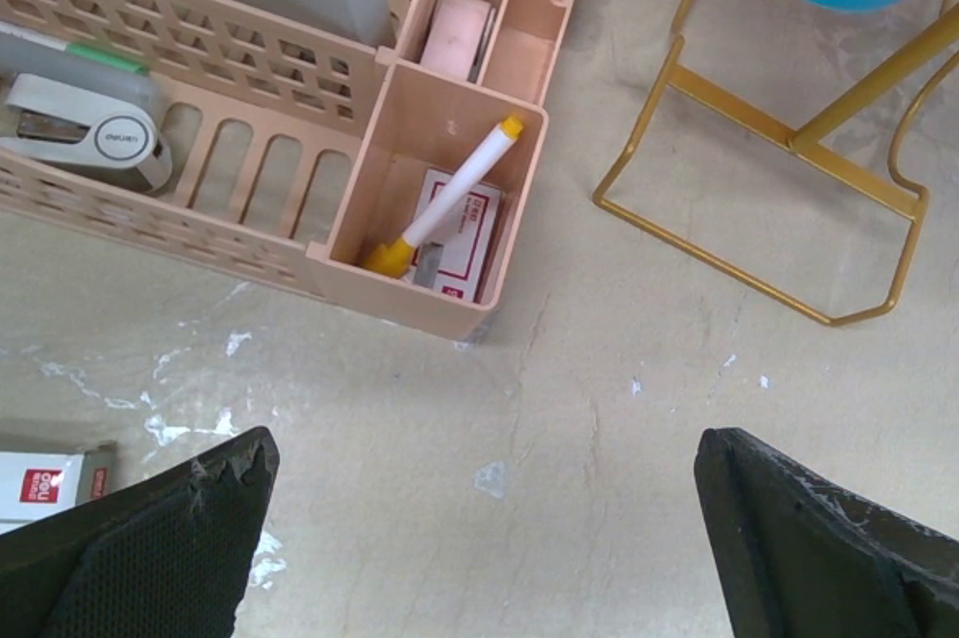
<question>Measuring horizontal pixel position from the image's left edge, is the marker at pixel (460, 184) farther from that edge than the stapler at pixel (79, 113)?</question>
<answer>yes</answer>
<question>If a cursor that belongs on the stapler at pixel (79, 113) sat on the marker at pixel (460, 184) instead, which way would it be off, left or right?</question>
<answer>right</answer>
